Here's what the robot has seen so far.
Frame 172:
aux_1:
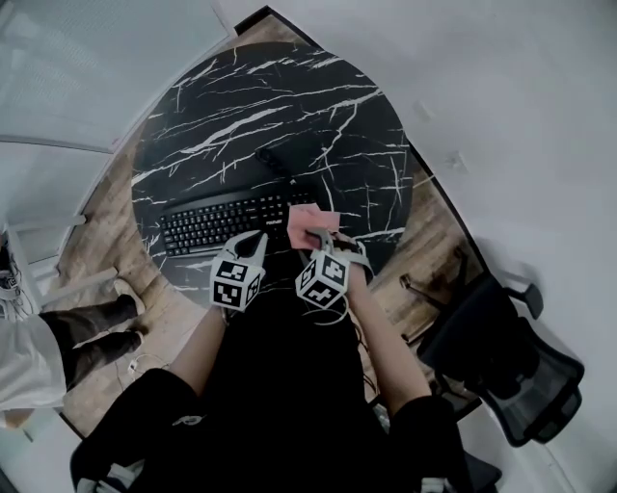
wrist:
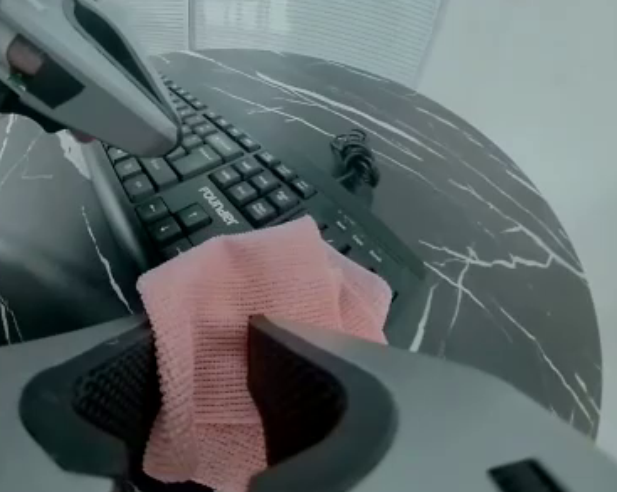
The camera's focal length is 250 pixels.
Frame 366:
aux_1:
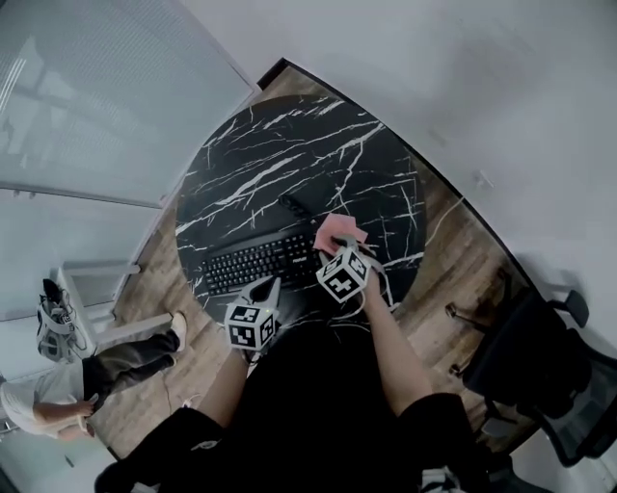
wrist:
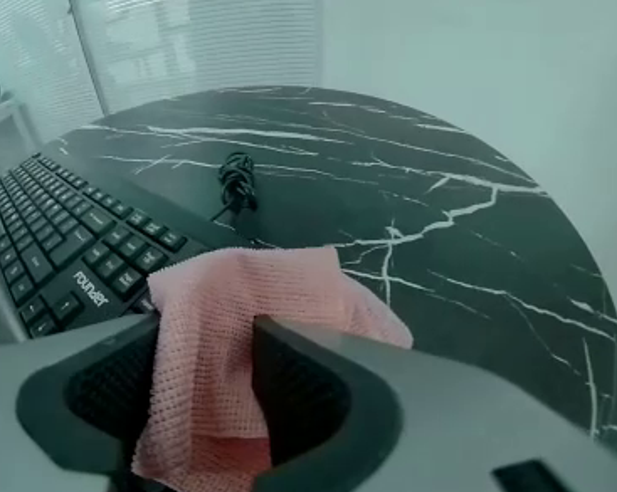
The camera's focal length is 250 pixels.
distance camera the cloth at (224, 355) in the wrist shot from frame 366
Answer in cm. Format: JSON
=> {"value_cm": 10.9}
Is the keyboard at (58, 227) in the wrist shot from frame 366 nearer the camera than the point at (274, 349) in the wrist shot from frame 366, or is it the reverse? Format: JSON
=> {"value": "point at (274, 349) in the wrist shot from frame 366"}
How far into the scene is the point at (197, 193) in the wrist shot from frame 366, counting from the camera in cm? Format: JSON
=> {"value_cm": 21.4}
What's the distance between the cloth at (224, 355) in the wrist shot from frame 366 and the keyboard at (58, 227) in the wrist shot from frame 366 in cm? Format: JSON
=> {"value_cm": 17.3}
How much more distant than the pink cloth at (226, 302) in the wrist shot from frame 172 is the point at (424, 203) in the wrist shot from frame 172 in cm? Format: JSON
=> {"value_cm": 12.5}
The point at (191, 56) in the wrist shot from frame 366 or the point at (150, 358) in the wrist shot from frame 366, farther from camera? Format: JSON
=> {"value": "point at (191, 56) in the wrist shot from frame 366"}
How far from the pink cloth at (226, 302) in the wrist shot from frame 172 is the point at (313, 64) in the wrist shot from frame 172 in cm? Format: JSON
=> {"value_cm": 50.9}
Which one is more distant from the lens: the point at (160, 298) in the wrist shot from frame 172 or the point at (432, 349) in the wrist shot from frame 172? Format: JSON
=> {"value": "point at (432, 349) in the wrist shot from frame 172"}
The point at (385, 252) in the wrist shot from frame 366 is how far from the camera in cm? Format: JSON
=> {"value_cm": 18.7}
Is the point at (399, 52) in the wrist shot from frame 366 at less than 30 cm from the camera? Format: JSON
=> {"value": false}
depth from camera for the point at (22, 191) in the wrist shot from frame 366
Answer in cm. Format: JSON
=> {"value_cm": 15.8}
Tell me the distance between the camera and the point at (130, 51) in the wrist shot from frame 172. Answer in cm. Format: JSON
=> {"value_cm": 8.3}
